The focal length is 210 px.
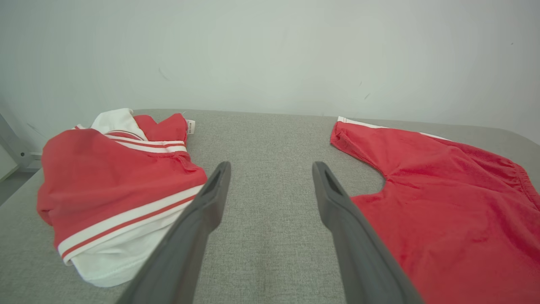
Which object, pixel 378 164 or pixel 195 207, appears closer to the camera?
pixel 195 207

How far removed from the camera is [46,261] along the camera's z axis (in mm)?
177

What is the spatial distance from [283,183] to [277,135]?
113mm

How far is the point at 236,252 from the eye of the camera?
19.5 centimetres

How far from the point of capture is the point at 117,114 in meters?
0.290

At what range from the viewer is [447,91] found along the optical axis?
0.600m

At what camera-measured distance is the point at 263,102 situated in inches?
23.55

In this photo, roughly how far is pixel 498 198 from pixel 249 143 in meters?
0.334

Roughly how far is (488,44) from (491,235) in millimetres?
594

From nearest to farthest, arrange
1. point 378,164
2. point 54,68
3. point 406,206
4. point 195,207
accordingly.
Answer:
point 195,207
point 406,206
point 378,164
point 54,68

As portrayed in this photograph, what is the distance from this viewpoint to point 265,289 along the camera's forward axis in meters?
0.175

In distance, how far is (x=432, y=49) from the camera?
53.0cm

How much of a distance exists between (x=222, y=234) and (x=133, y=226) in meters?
0.080

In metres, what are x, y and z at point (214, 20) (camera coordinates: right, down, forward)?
(-0.124, -0.290, 0.477)

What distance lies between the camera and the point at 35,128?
61.1cm

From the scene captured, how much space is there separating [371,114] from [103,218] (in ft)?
2.201

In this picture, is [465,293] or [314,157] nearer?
[465,293]

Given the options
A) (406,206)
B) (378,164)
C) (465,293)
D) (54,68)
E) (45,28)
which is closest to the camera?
(465,293)

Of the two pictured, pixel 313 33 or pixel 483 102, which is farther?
pixel 483 102

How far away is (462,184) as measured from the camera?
0.262 m

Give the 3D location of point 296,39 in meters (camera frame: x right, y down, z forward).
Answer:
(0.071, -0.260, 0.506)

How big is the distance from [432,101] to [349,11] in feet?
1.262

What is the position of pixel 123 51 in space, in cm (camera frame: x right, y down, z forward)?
(-36.0, -23.5, 50.7)
